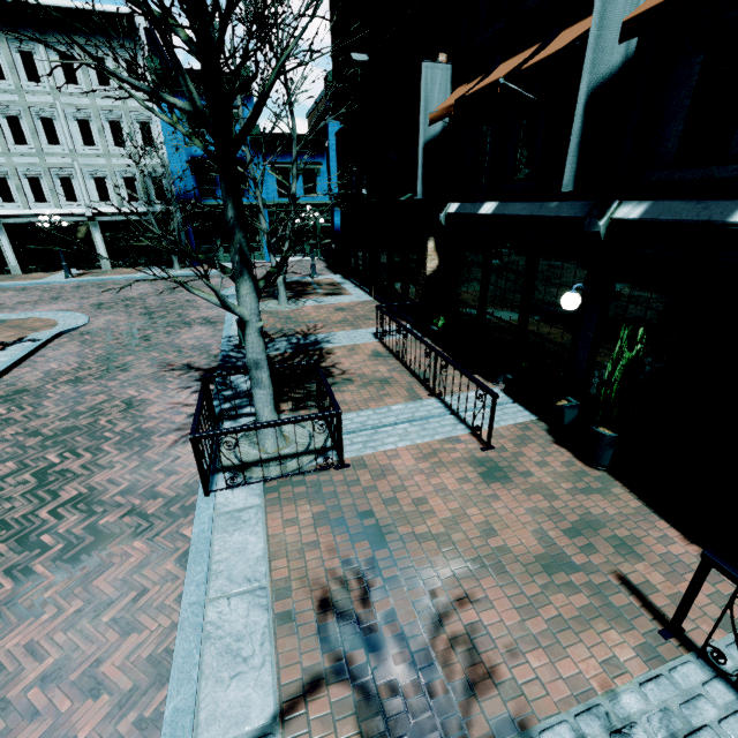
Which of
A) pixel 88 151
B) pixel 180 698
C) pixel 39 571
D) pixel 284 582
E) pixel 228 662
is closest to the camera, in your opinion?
pixel 180 698

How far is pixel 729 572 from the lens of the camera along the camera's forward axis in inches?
116

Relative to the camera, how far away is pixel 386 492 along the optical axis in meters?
5.29

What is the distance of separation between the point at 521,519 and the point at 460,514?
0.78 m

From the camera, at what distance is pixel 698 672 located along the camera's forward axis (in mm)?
3209

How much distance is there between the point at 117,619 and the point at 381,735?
2.89m

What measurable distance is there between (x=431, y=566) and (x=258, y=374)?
3583 mm

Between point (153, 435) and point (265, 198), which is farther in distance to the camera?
point (265, 198)

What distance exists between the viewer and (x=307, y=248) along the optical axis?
1115 inches

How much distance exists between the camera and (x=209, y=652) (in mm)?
3418

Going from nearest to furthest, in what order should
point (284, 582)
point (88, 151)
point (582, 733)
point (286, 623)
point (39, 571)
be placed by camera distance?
point (582, 733) → point (286, 623) → point (284, 582) → point (39, 571) → point (88, 151)

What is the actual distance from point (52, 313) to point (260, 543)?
16187 mm

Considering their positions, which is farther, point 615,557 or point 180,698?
point 615,557

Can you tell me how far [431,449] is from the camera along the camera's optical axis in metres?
6.21

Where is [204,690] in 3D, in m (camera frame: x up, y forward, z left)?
(-2.74, 3.15, 1.40)

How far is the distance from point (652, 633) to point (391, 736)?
8.67ft

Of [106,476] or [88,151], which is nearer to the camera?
[106,476]

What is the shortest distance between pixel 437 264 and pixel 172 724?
10494mm

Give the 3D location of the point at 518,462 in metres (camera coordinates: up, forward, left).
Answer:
(-1.49, 5.85, -2.37)

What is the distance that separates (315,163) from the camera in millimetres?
25406

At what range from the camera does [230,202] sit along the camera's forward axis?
487 cm

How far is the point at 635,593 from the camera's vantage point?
390 centimetres

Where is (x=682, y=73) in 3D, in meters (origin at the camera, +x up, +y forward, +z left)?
(3.80, 4.74, -4.02)
